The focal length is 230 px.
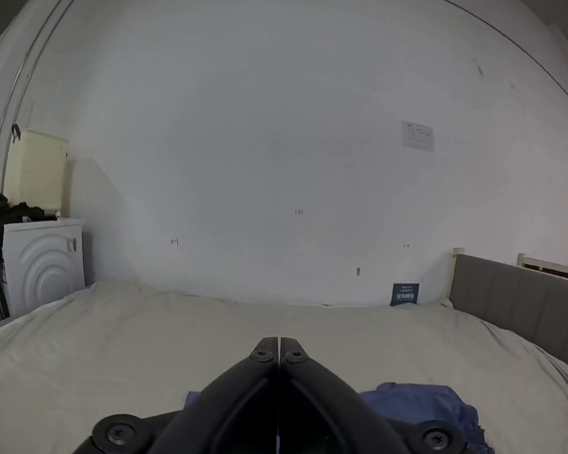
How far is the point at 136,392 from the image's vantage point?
359 mm

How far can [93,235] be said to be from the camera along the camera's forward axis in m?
1.14

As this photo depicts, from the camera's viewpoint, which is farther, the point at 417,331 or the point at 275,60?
the point at 275,60

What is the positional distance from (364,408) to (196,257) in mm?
1197

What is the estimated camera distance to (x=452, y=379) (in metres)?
0.45

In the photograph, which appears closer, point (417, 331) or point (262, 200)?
point (417, 331)

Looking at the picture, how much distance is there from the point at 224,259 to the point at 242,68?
1.08m

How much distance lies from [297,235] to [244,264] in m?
0.30

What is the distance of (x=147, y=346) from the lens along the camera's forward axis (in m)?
0.55

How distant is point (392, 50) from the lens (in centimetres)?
111.4

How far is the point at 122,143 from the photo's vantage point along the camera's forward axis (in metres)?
1.12

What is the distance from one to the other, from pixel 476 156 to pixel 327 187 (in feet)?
3.56

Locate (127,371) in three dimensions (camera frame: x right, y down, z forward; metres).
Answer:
(-0.396, 0.360, 0.421)

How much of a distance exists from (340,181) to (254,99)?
0.64m

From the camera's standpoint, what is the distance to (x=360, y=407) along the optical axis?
0.173ft

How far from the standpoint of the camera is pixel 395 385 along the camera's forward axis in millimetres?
423

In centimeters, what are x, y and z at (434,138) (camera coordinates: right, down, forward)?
(89.3, -53.7, 113.7)

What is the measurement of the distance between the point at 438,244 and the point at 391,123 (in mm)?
745

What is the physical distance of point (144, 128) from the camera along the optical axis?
1.12 meters

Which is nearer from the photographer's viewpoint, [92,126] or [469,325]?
[469,325]

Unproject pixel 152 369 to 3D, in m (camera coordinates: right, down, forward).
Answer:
(-0.340, 0.362, 0.457)
